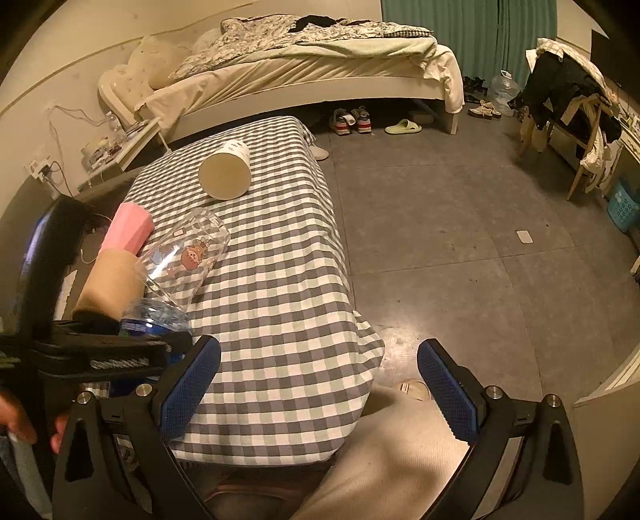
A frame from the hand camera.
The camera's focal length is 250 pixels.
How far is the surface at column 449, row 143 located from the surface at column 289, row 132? approximately 50.4 inches
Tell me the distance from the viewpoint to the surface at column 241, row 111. approximately 44.5 inches
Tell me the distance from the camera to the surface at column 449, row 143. approximately 48.0 inches
